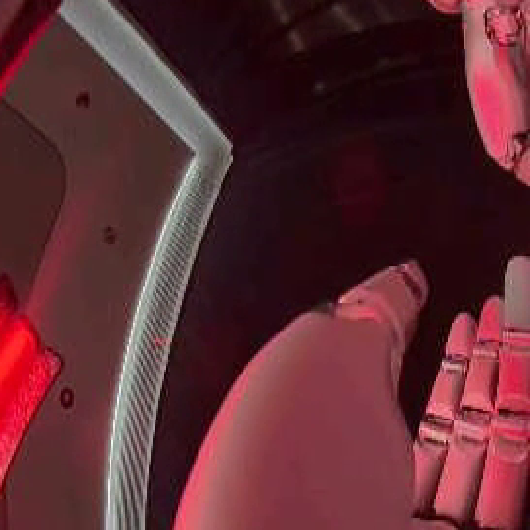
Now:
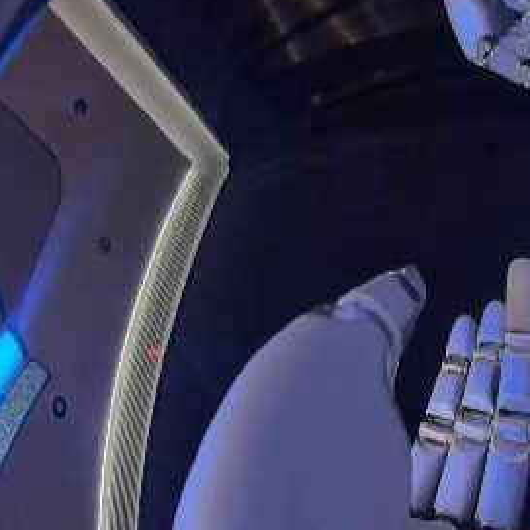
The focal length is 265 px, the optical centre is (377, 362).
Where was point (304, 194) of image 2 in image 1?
[307, 184]
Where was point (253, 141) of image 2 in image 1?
[255, 131]
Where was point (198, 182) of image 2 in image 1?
[201, 172]
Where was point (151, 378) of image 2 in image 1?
[157, 370]
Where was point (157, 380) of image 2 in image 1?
[163, 372]
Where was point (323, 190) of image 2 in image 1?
[327, 180]
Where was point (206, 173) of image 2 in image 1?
[209, 162]
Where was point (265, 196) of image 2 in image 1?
[268, 186]
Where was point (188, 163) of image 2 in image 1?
[191, 153]
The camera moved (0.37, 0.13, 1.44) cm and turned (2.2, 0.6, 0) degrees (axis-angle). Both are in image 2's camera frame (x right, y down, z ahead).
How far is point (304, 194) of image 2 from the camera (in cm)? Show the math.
In image 1: (307, 184)
Lens distortion: too large to triangulate
Depth ~ 92.2 cm
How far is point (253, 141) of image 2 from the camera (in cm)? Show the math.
In image 1: (255, 131)
Lens distortion: too large to triangulate
Depth ~ 128.3 cm
